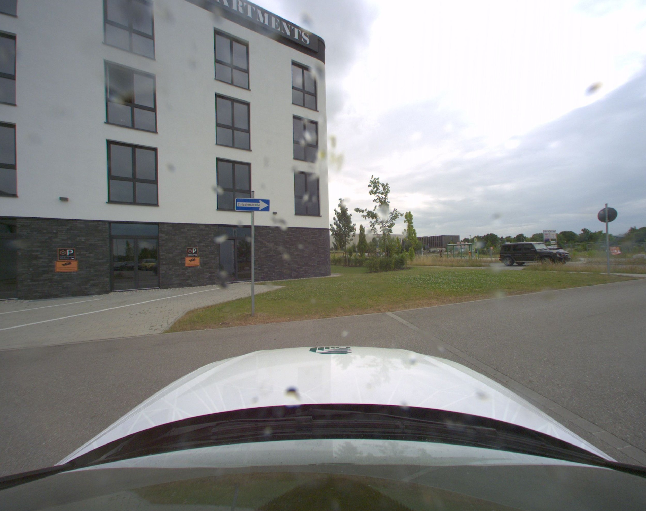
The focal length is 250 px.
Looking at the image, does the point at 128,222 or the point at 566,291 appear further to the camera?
the point at 128,222

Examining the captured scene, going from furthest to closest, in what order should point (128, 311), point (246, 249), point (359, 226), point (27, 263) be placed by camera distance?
point (359, 226) → point (246, 249) → point (27, 263) → point (128, 311)

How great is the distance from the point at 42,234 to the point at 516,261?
2905 cm

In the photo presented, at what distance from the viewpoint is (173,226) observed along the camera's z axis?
11279 millimetres

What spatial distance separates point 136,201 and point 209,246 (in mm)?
3429

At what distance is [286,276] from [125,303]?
738 centimetres

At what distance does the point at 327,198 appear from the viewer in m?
15.4

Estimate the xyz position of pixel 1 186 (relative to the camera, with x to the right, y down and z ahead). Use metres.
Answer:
(-11.42, -2.42, 9.02)

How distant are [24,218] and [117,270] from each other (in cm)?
320

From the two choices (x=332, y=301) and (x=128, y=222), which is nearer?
(x=332, y=301)

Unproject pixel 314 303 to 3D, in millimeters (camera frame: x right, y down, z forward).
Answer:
(-239, 1361, 7167)

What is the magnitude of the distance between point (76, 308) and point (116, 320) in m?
2.78

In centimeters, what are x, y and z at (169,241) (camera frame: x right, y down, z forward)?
(-682, -64, 1117)

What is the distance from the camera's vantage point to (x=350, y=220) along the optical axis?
962 inches

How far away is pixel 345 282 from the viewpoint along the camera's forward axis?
11400mm

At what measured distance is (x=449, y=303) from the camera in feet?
22.0

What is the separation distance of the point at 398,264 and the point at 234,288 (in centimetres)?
1139

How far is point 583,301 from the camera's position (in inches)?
244

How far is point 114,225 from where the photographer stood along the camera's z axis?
10.4 meters

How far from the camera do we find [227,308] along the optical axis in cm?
679

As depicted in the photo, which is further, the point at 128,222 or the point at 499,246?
the point at 499,246

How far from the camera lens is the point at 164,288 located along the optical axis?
11.1m

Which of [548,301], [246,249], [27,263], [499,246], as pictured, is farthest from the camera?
[499,246]
